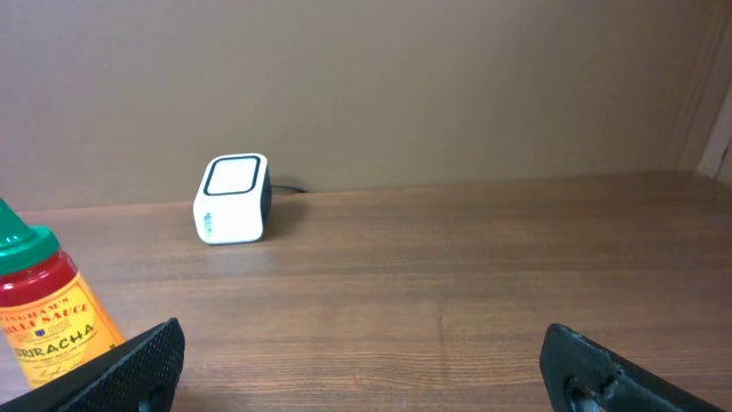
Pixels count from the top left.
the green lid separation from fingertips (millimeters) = 232
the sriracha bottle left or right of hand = left
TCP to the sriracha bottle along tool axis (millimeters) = 106
